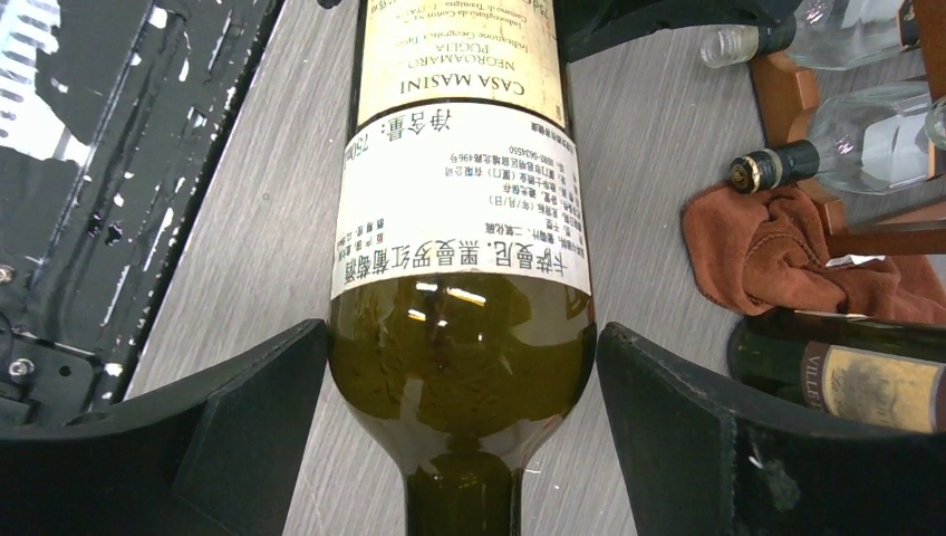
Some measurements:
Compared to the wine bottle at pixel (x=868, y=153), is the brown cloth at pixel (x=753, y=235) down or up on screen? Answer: down
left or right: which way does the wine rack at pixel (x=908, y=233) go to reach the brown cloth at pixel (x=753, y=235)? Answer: left
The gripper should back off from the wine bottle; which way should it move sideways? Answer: left
